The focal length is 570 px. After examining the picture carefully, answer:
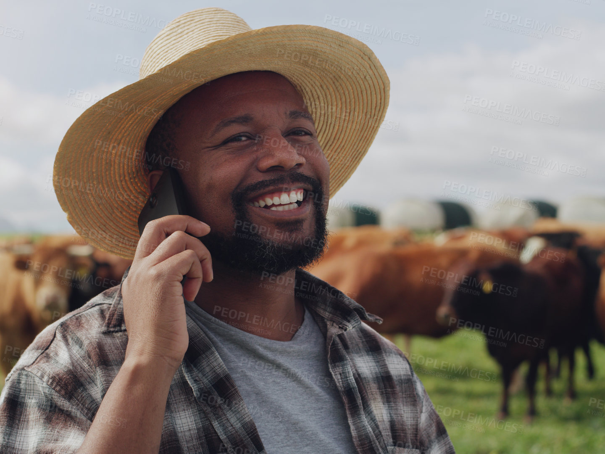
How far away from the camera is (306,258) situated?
2.01 meters

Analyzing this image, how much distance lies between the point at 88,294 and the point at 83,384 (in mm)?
5751

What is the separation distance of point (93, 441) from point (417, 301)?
7755 millimetres

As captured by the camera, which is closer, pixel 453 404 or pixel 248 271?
pixel 248 271

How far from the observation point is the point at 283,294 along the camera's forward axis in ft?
6.84

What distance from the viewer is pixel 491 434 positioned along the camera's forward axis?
6.55 metres

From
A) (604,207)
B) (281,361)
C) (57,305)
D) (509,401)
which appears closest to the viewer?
(281,361)

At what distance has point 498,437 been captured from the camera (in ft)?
21.2

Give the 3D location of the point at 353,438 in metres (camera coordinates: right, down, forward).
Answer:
(0.16, 0.65, 1.78)

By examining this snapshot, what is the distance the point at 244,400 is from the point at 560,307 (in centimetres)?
740

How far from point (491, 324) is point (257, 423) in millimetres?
6487

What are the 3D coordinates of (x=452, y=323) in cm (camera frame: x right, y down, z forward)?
(212, 135, 807)

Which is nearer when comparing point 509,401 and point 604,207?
point 509,401

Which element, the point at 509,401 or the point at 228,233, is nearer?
the point at 228,233

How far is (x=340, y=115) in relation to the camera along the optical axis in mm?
2768

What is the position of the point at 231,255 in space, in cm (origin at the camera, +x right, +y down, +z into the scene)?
(-24, 10, 193)

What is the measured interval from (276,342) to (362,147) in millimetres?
1338

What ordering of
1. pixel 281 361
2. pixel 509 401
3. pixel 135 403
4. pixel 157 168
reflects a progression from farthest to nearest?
pixel 509 401 → pixel 157 168 → pixel 281 361 → pixel 135 403

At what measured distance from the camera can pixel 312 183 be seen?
2006mm

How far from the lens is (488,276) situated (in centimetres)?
719

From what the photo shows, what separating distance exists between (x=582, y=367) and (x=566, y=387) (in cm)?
216

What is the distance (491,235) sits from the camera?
394 inches

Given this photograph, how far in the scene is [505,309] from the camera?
7.50m
